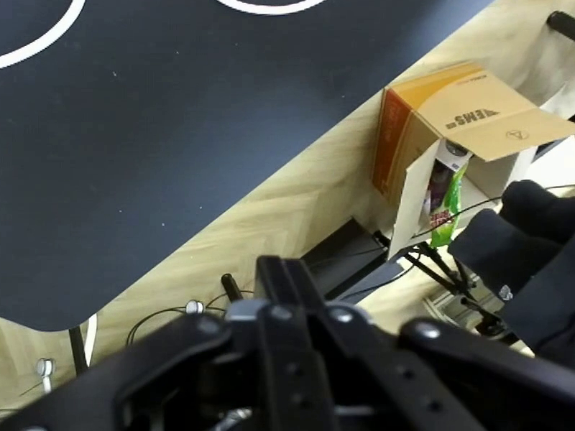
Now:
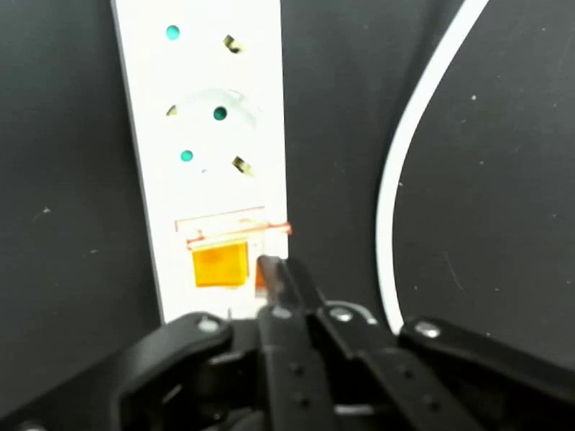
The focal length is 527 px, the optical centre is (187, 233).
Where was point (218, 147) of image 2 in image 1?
out of view
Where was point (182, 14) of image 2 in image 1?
out of view
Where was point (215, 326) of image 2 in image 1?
on the gripper
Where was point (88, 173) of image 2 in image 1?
out of view
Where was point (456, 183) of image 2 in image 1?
out of view
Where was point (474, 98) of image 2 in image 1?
out of view
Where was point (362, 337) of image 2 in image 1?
on the gripper
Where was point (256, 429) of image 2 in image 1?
on the gripper
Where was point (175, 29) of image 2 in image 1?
out of view
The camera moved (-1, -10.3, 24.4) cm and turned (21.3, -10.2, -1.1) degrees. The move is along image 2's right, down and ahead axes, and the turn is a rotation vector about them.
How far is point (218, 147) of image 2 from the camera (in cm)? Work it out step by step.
Same point in image 1: out of view, so can't triangulate
Depth by eye ≈ 18.3 cm
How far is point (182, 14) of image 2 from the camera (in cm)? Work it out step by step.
Same point in image 1: out of view, so can't triangulate
Depth by eye ≈ 16.8 cm
